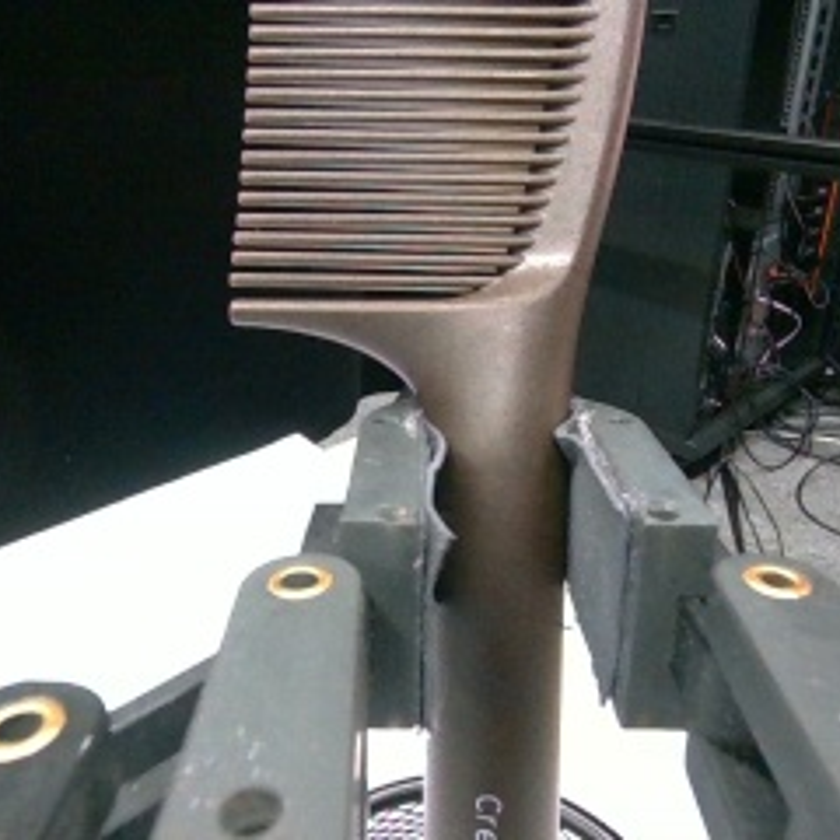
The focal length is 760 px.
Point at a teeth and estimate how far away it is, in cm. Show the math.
Position in the image: (411, 96)
Edges: (246, 147), (561, 147)
Span in pixels = 561 - 246 = 315 px
True span ≈ 4.0 cm
Depth = focal length * true span / span in pixels = 760 * 4.0 / 315 = 9.7 cm
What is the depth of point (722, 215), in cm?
143.1
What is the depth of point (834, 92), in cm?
158.6
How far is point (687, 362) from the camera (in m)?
1.565
